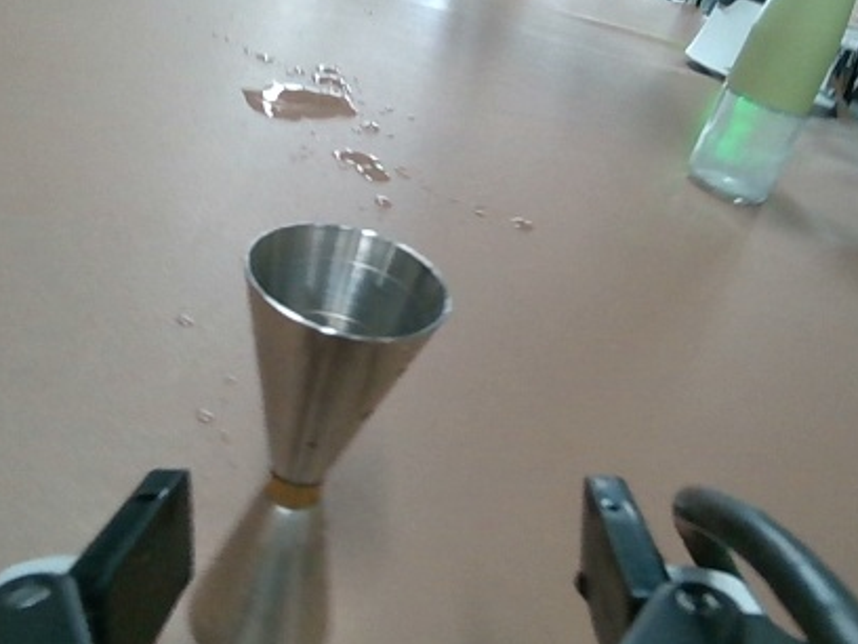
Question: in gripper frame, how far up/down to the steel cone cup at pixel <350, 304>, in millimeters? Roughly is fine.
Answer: up: 38 mm

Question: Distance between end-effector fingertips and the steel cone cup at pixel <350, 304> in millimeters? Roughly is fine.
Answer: 57 mm

